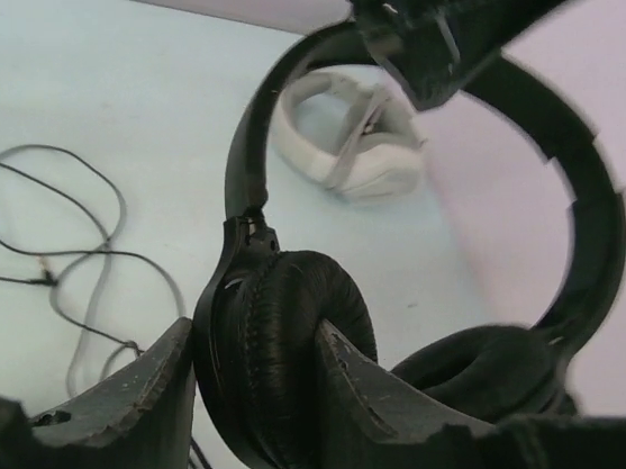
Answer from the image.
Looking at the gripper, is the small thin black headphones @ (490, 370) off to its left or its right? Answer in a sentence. Relative to the gripper, the small thin black headphones @ (490, 370) is on the right.
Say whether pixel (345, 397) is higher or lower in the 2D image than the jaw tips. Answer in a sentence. In the 2D image, pixel (345, 397) appears lower than the jaw tips.
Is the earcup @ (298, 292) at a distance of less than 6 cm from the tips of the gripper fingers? Yes.
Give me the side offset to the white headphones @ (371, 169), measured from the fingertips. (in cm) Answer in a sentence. To be in line with the white headphones @ (371, 169), the fingertips should slide 14 cm to the right.
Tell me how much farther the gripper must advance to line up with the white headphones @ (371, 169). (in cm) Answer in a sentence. Ignoring sideways offset, the white headphones @ (371, 169) is ahead of the fingertips along the gripper's axis by 36 cm.
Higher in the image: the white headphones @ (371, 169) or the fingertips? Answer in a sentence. The white headphones @ (371, 169) is higher in the image.
